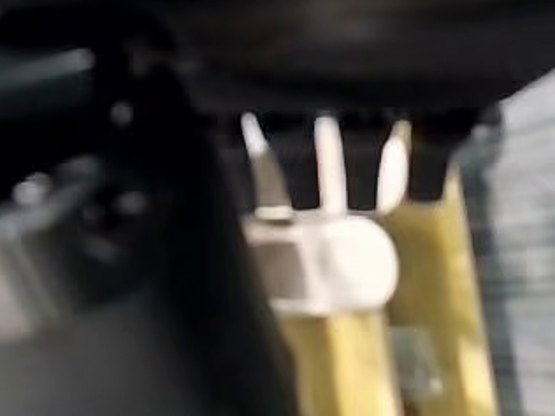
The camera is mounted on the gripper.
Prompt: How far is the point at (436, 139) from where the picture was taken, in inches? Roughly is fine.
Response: 4 inches

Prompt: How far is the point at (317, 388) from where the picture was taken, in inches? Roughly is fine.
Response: 25 inches

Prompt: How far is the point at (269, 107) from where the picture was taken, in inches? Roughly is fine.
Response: 3 inches

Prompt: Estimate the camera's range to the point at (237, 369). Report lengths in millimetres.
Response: 64 millimetres

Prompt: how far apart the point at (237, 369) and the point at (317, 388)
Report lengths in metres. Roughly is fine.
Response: 0.61 metres

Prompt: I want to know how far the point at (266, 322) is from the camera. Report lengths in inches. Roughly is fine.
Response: 3 inches

